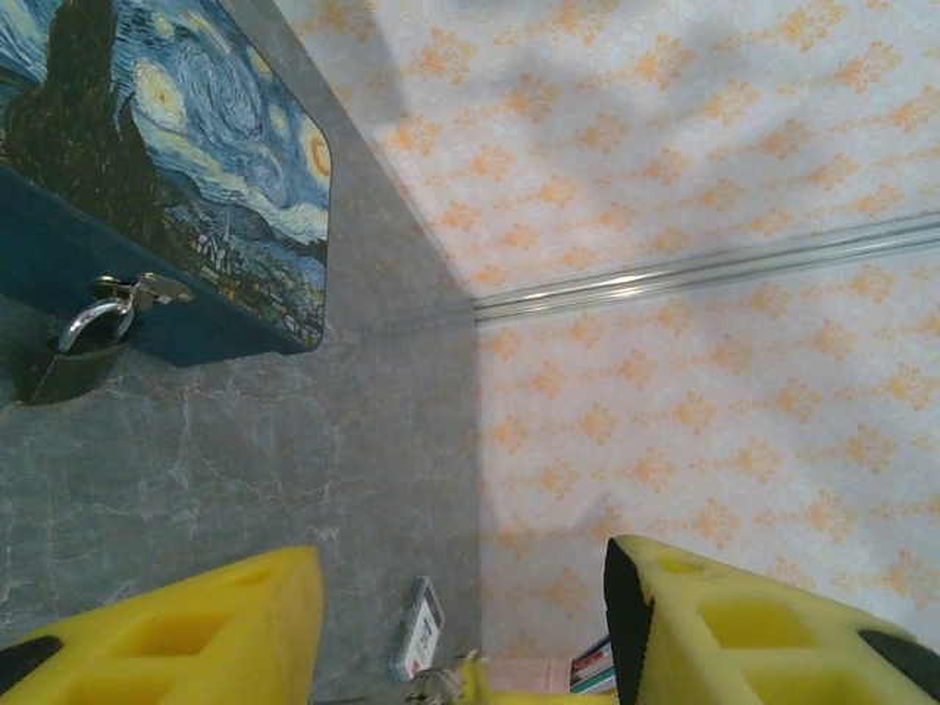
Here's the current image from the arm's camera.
From the lens, the padlock is about twenty-one centimetres away.
To grasp the padlock, the jaws have to slide left.
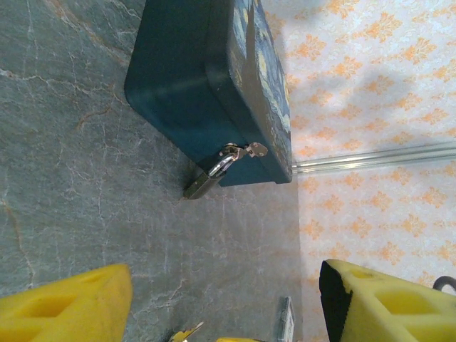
From the lens, the metal hasp seen at [231, 153] is about twenty-two centimetres away.
